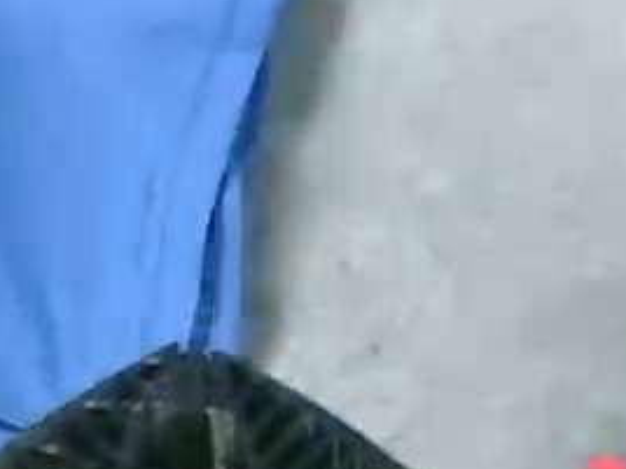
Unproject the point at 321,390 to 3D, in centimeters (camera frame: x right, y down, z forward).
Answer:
(0.2, 4.1, 27.7)

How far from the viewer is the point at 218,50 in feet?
0.898

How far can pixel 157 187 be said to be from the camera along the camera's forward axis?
27.8 centimetres

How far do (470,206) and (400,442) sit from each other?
6.5 cm

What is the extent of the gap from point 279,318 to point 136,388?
6.12 inches

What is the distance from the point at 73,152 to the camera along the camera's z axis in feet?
0.910

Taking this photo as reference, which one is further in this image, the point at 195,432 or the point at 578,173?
the point at 578,173

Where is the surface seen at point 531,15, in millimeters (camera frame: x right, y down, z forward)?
(60, -60, 293)

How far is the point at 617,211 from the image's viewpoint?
0.949 feet

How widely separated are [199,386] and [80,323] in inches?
6.09

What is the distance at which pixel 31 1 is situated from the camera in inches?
10.92

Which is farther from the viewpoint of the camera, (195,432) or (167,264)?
(167,264)

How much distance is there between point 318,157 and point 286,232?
0.073 feet

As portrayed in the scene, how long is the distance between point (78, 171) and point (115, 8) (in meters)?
0.044

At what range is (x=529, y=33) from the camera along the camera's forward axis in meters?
0.293

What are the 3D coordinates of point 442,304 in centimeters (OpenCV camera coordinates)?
(3.4, 1.9, 28.2)

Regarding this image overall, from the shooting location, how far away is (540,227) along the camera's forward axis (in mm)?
287

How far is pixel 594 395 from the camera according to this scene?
0.283 m

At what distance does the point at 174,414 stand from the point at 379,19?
0.190 meters

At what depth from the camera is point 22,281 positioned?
274mm
